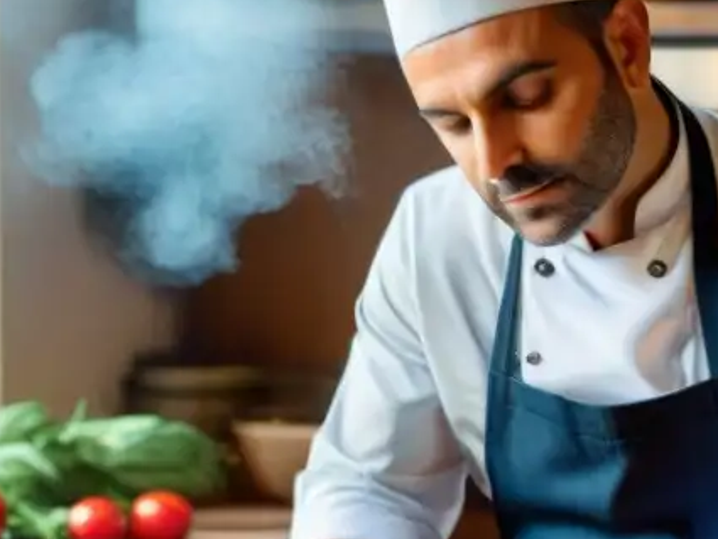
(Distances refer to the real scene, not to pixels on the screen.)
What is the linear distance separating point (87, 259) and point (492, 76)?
188 cm

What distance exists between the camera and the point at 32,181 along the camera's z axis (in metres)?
3.70

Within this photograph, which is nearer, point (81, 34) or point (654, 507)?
point (654, 507)

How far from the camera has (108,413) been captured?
3.94 metres

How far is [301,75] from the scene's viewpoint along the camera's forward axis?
399cm

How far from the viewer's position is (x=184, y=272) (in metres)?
4.11

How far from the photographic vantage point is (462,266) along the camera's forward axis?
2.41 metres

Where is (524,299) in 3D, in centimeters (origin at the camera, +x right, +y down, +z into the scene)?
(16, 3, 237)

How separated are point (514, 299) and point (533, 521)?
0.73ft

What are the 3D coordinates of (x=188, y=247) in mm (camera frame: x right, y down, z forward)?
(-287, -36, 4067)

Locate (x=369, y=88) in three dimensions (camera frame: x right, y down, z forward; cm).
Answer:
(2, -31, 410)

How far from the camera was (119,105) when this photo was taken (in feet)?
12.5

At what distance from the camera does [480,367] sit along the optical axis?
2.40 metres

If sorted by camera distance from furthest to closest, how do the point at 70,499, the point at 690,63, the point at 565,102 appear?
1. the point at 690,63
2. the point at 70,499
3. the point at 565,102

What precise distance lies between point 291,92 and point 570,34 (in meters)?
1.89

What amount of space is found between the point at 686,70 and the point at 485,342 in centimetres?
159

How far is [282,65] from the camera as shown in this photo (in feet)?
13.0

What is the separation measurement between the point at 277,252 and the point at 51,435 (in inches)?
36.3

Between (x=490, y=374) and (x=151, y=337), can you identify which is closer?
(x=490, y=374)

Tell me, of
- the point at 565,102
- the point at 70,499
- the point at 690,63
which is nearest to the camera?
the point at 565,102

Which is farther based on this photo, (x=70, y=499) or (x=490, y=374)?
(x=70, y=499)

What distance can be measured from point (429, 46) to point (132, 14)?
1.83 meters

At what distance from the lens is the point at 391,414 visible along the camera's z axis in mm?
2426
